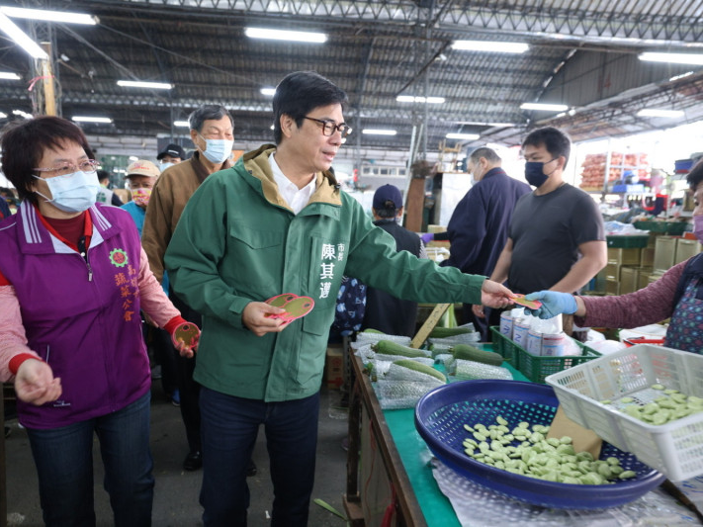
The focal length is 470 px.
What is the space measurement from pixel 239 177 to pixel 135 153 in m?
24.0

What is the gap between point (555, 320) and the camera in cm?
175

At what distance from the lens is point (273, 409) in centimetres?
163

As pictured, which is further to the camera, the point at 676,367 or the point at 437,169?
the point at 437,169

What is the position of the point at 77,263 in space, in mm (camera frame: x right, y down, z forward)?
(-874, 0, 1491)

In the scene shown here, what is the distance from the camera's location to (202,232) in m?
1.52

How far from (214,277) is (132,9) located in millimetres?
9863

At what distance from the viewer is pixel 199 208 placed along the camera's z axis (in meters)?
1.54

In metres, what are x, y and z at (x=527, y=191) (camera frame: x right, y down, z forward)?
(1.50, -0.62, 3.96)

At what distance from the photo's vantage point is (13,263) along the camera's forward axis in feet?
4.60

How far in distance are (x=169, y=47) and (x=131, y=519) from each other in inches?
555

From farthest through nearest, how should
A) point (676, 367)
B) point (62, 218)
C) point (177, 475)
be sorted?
point (177, 475) → point (62, 218) → point (676, 367)

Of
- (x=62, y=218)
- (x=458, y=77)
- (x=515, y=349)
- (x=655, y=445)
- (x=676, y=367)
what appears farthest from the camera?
(x=458, y=77)

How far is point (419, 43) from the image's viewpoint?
1281 cm

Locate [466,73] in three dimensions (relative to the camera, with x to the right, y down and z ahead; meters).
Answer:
(3.77, -6.24, 15.26)

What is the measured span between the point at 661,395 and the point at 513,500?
59cm

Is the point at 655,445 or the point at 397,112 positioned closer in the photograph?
the point at 655,445

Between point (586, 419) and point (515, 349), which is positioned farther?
point (515, 349)

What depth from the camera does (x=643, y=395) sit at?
1.33 metres

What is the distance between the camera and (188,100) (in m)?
15.9

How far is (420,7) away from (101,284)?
10.2 m

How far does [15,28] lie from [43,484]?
6.10 metres

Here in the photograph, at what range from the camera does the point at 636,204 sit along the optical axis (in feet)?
38.9
